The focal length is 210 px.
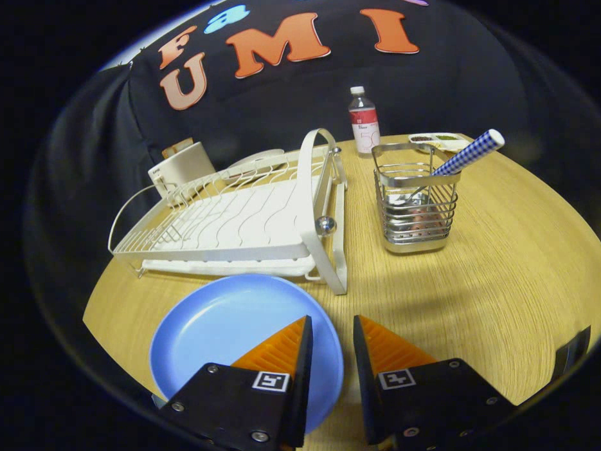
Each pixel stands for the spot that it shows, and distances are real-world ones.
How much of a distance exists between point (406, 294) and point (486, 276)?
82 mm

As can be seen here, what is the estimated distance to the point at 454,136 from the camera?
15.37 inches

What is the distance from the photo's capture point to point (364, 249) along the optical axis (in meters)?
0.210

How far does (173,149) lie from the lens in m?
0.523

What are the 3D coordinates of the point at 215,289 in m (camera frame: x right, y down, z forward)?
(-0.092, 0.075, 0.200)

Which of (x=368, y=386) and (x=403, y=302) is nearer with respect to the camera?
(x=368, y=386)

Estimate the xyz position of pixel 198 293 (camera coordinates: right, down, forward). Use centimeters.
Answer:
(-11.2, 8.0, 19.7)

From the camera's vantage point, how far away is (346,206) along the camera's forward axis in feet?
0.945

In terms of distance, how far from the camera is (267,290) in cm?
18.9

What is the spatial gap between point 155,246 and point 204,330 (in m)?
0.298

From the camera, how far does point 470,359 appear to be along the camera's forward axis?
0.080 meters

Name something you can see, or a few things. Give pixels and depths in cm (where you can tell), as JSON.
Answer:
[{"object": "blue plate", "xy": [233, 329], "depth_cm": 17.0}, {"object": "clear plastic bottle", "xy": [364, 119]}, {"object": "shallow white tray", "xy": [441, 141], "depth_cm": 37.3}, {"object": "cream-coloured appliance", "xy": [181, 168], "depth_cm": 51.8}, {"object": "wooden desk", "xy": [490, 264], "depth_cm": 13.5}, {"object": "white dish rack", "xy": [239, 219], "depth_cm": 33.8}]

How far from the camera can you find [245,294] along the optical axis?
0.647ft

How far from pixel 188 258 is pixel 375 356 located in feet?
0.599

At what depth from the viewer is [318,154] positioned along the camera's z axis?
1.073 ft

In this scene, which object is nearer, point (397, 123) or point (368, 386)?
point (368, 386)

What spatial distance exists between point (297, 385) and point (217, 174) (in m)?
0.417

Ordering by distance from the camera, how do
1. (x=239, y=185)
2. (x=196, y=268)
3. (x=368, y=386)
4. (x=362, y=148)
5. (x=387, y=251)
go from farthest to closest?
1. (x=239, y=185)
2. (x=362, y=148)
3. (x=196, y=268)
4. (x=387, y=251)
5. (x=368, y=386)
